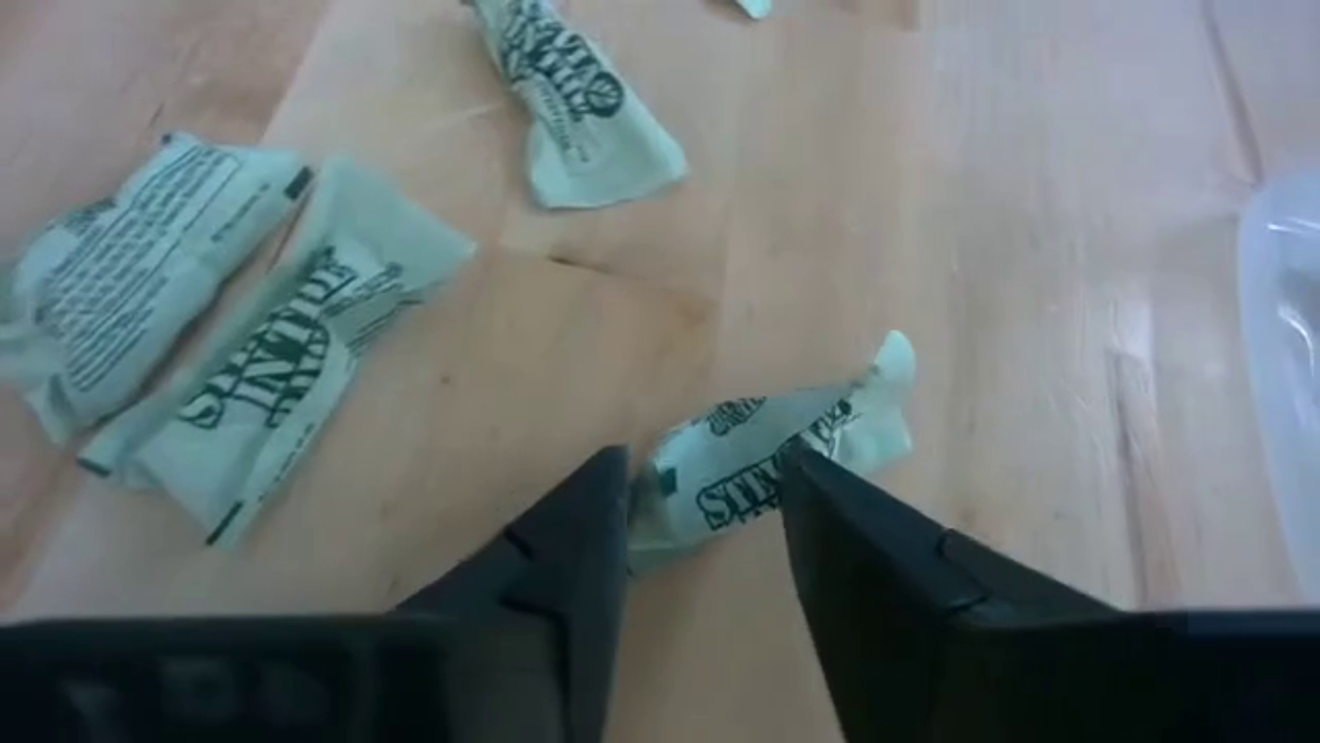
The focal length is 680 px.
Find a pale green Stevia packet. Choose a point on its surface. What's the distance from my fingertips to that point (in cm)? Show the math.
Where the fingertips would meet: at (723, 482), depth ≈ 10.9 cm
Pale green Stevia packet: at (209, 442), depth ≈ 9.3 cm
Forward = object depth - fingertip depth = 9.3 - 10.9 = -1.6 cm
Right of the fingertips ≈ -7.3 cm
Down from the fingertips ≈ -0.8 cm
Straight-line distance = sqrt(forward^2 + right^2 + down^2) = sqrt((-1.6)^2 + (-7.3)^2 + (-0.8)^2) = 7.5 cm
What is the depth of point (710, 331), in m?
0.127
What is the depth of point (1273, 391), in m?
0.152
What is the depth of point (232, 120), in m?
0.122
